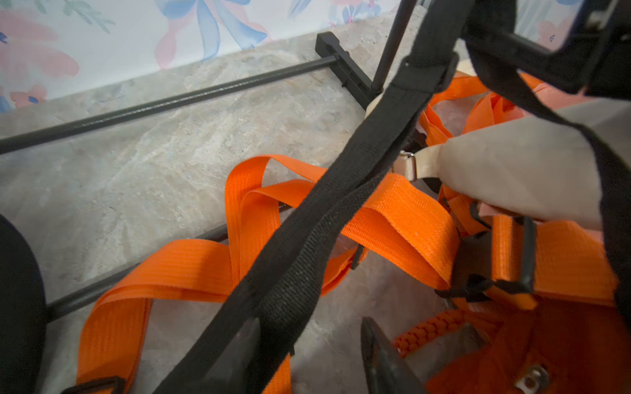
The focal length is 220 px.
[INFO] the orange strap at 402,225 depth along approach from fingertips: 2.2 inches
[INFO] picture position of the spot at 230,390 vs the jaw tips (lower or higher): lower
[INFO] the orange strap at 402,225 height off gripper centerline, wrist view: 0.5 inches up
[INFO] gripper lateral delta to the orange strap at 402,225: 2.3 inches right
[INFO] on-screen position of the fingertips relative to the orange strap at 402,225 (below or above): below
